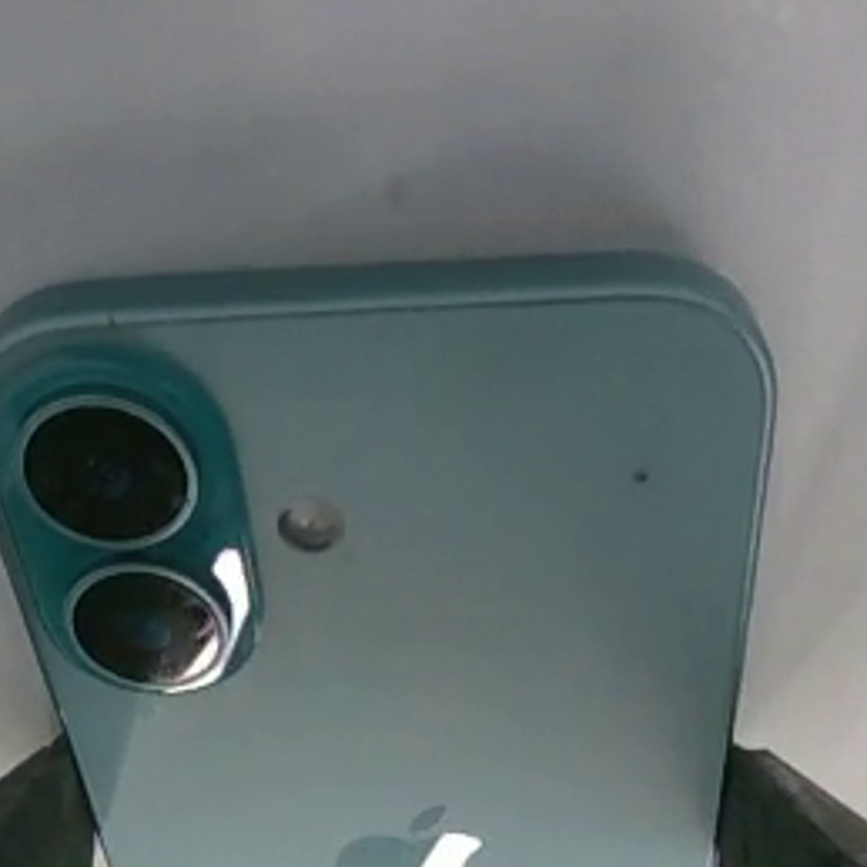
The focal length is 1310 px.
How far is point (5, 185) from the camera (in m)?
0.109
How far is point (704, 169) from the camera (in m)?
0.113
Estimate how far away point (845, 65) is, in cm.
10.8
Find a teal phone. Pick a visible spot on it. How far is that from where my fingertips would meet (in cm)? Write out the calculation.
Where the fingertips would meet: pixel (407, 782), depth ≈ 14.9 cm
Teal phone: pixel (379, 550), depth ≈ 12.4 cm
Ahead = object depth − fingertip depth = 12.4 − 14.9 = -2.5 cm
Right of the fingertips ≈ -0.2 cm
Down from the fingertips ≈ -2.5 cm
Straight-line distance = √(ahead² + right² + down²) = √((-2.5)² + (-0.2)² + (-2.5)²) = 3.5 cm
